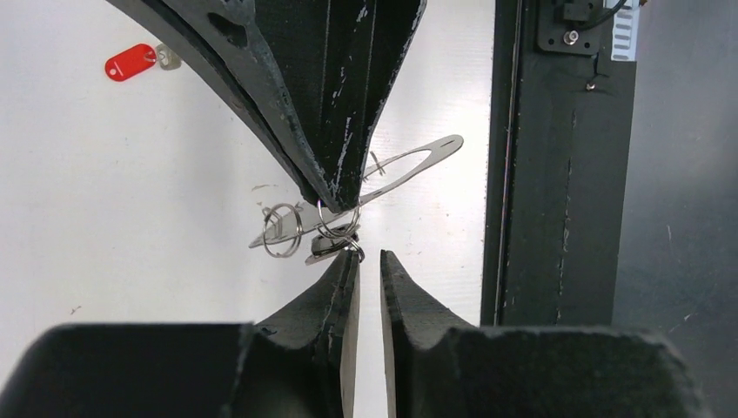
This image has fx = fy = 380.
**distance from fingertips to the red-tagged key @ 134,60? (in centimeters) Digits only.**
34.3

